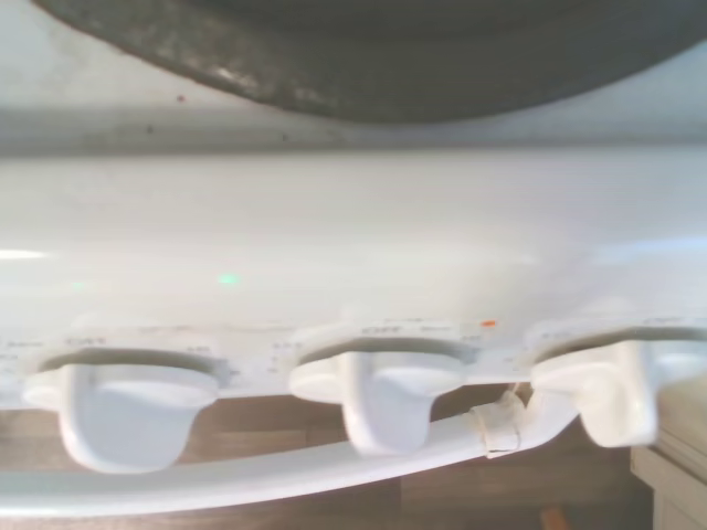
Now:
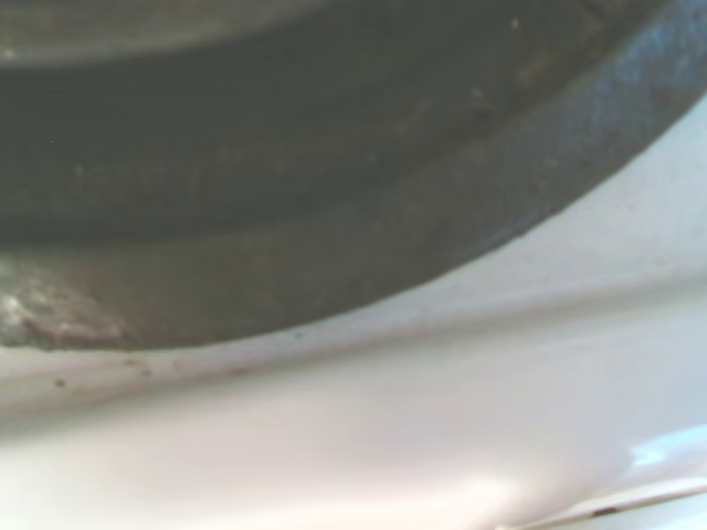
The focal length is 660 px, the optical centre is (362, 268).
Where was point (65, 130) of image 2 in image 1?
out of view
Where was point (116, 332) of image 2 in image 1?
[334, 99]
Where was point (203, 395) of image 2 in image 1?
[381, 152]
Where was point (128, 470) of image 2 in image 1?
[330, 188]
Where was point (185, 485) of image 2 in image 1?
[363, 205]
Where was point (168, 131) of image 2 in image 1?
out of view
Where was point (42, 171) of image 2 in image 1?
out of view
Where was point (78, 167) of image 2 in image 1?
out of view
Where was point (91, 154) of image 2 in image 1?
out of view
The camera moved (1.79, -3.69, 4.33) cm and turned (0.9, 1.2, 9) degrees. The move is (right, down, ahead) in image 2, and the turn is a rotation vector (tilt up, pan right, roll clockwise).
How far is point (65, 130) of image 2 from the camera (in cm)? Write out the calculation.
In image 1: out of view, so can't triangulate
Estimated depth ≈ 8.2 cm
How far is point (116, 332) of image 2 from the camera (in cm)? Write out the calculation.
In image 1: (334, 99)
Lens distortion: small
Corrected for the turn = (334, 99) rotated by (-0.9, -1.2, -9) degrees = (295, 117)
Shift in y = 117 - 332 = -215 px
Pixels from centre = 117 - 268 = -151 px
Depth = (focal length × move down - pixels from centre × move ahead) / shift = (660 × (-3.69) - (-151) × 4.33) / (-215) = (-2435.4 - (-653.83)) / (-215) = -1781.57 / (-215) = 8.3 cm
